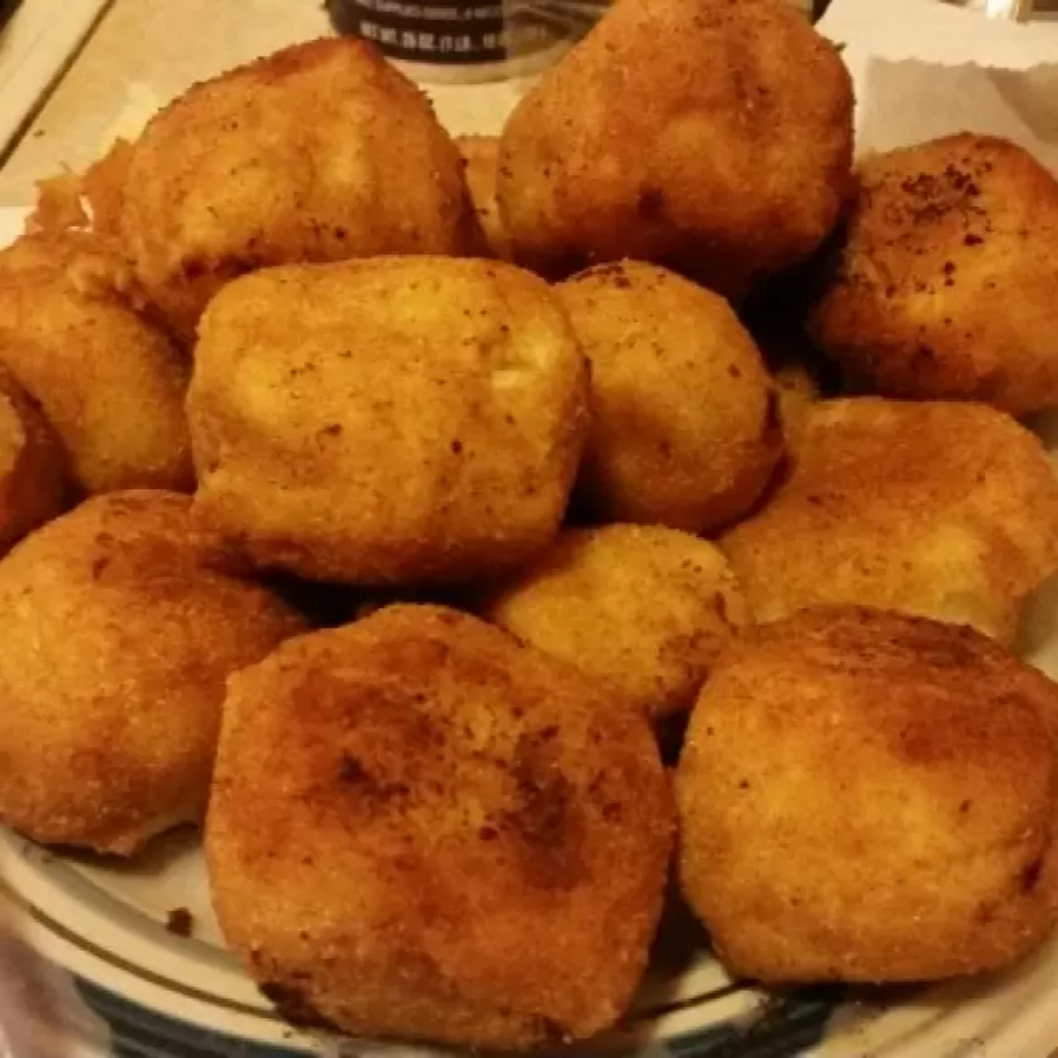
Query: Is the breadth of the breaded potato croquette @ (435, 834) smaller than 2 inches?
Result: Nope.
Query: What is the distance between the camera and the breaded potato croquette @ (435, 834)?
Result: Looks like 344 millimeters.
